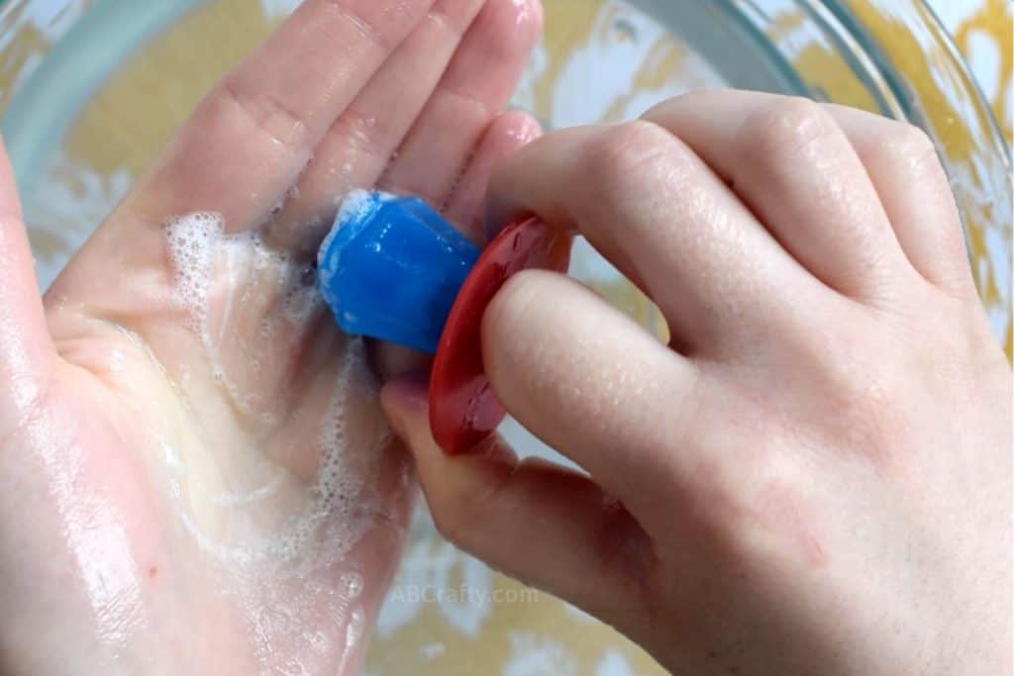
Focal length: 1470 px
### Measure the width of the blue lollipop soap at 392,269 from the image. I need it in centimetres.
2.4cm

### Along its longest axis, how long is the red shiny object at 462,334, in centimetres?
3.8cm

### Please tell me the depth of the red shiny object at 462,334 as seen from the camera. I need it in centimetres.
22.3cm

